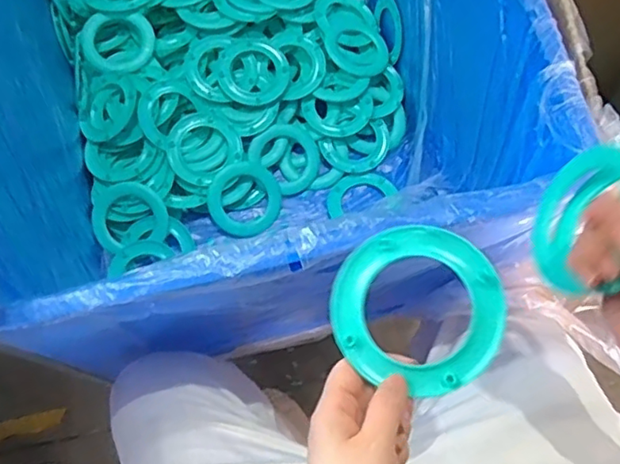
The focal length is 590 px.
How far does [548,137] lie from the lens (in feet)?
1.748

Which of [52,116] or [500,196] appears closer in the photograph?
[500,196]

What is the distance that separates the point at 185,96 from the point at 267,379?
0.532 metres

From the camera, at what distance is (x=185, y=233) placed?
830mm

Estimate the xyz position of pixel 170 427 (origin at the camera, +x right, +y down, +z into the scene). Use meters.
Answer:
(-0.130, 0.183, 0.552)

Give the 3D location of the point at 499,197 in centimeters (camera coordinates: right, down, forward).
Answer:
(15.2, -2.8, 47.2)

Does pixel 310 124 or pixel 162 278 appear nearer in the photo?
pixel 162 278

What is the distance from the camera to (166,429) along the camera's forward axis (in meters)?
0.552

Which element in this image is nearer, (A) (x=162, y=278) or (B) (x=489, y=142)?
(A) (x=162, y=278)

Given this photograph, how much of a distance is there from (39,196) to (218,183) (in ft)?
0.861

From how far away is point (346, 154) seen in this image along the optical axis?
89.3 cm

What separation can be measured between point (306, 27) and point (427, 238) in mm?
662

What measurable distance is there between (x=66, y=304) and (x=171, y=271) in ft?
0.267

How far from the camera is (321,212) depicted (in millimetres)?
869

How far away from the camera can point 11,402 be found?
3.515 ft

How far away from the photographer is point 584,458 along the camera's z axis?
0.463 meters

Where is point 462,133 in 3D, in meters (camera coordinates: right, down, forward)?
(0.194, -0.125, 0.746)

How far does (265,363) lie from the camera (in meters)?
1.093

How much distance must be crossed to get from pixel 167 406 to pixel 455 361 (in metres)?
0.321

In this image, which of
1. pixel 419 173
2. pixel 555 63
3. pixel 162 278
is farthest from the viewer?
pixel 419 173

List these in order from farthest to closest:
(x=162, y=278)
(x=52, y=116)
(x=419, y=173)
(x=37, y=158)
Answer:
(x=419, y=173)
(x=52, y=116)
(x=37, y=158)
(x=162, y=278)

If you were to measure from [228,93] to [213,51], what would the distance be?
0.277ft

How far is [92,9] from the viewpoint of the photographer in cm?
90.0
